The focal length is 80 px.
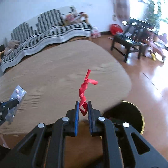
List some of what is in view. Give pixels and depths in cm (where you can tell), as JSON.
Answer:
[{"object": "dark chair", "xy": [128, 41], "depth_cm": 88.2}, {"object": "twisted red ribbon", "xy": [85, 89], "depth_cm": 13.9}, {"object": "glossy wooden floor", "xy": [160, 80]}, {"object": "red bag", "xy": [115, 29], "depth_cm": 166.6}, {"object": "black-and-white patterned sofa", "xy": [47, 33], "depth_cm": 90.0}]

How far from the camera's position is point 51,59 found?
38.9 centimetres

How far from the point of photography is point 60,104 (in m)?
0.21

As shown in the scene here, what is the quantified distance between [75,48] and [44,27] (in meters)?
1.34

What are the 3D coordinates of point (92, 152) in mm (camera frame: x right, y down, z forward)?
(66, 499, 417)

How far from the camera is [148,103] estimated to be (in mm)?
574

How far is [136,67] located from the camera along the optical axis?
0.90 metres

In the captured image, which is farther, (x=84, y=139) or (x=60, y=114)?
(x=84, y=139)

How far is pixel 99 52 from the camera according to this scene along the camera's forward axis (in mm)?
369

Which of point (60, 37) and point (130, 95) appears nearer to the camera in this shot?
point (130, 95)

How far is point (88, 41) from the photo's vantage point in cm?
47.8

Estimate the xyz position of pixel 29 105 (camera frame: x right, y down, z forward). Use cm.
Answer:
(-18.8, 7.4, 22.1)

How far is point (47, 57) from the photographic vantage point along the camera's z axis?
415 mm

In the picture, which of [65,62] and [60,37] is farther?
[60,37]

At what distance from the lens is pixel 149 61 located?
0.98 meters

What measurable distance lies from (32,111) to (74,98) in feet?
0.48

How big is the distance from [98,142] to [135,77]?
31.20 inches

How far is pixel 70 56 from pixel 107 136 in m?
0.38
